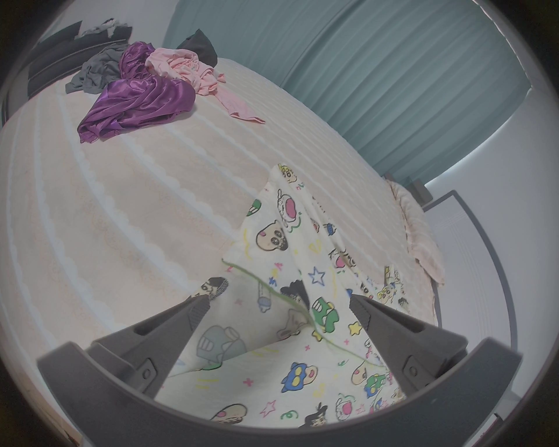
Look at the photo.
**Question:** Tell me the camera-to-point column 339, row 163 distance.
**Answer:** 0.520m

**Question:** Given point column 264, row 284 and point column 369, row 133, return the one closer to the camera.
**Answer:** Point column 264, row 284

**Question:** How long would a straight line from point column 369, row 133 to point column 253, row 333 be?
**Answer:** 1.479m

